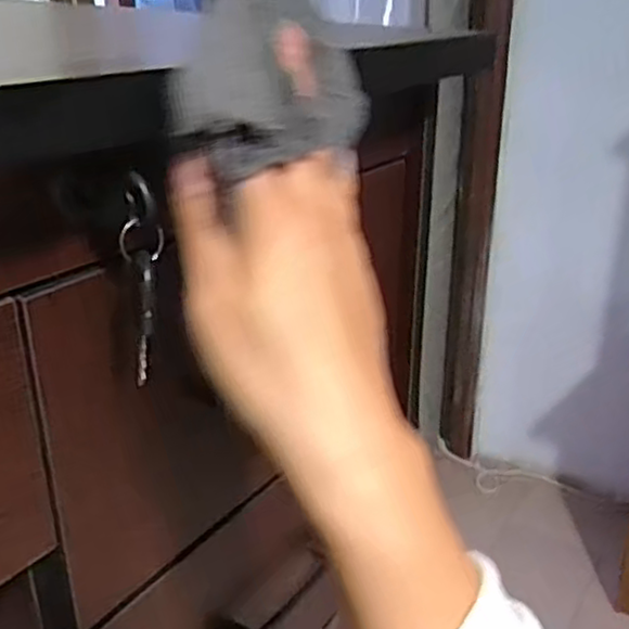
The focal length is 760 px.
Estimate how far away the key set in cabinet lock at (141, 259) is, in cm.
28.6
